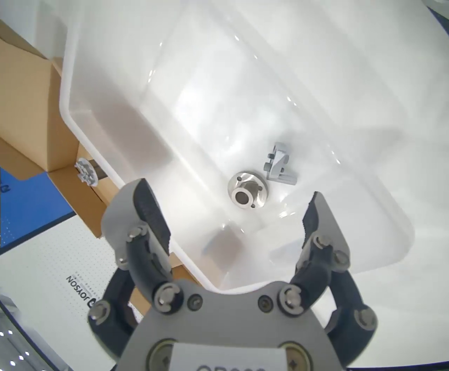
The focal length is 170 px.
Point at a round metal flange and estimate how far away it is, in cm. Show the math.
Pixel: (247, 189)
Endpoints: (227, 189), (268, 189)
Apparent span = 268 - 227 = 41 px
Physical span: about 5.2 cm
Distance = focal length * physical span / apparent span = 170 * 5.2 / 41 = 21.6 cm
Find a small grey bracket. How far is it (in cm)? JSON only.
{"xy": [281, 164], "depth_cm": 18.2}
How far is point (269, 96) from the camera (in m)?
0.168
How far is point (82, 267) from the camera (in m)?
1.396
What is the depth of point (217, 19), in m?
0.157
